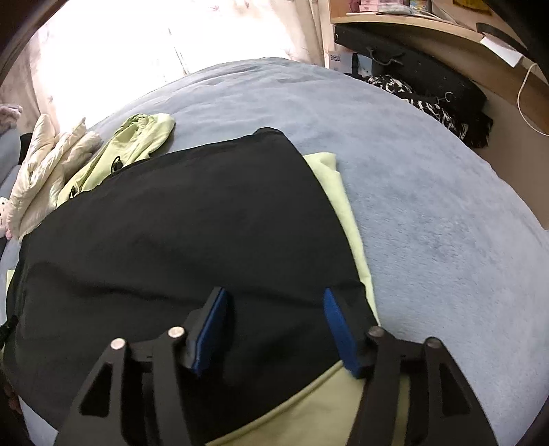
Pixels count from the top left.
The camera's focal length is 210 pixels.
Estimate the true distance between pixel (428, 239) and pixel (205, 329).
Around 0.142 m.
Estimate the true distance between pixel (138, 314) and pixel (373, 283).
Around 0.142 m.
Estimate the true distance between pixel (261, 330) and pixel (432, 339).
Around 0.080 m.
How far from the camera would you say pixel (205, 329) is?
Around 0.077 m.
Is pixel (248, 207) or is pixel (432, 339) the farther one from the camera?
Pixel (248, 207).
